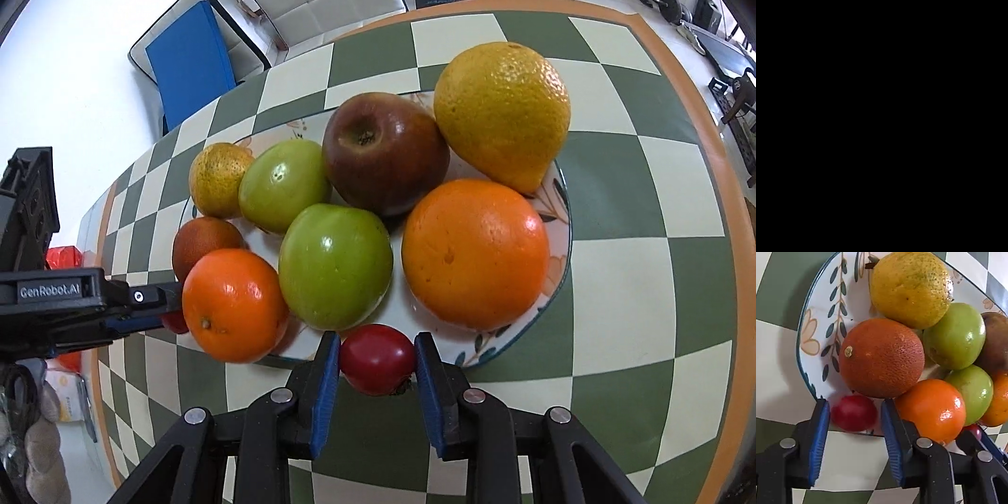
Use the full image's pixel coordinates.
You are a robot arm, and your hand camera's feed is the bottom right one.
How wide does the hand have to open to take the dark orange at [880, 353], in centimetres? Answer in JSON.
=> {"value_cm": 5.3}
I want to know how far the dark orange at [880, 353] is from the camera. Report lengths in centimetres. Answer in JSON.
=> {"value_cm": 11.4}
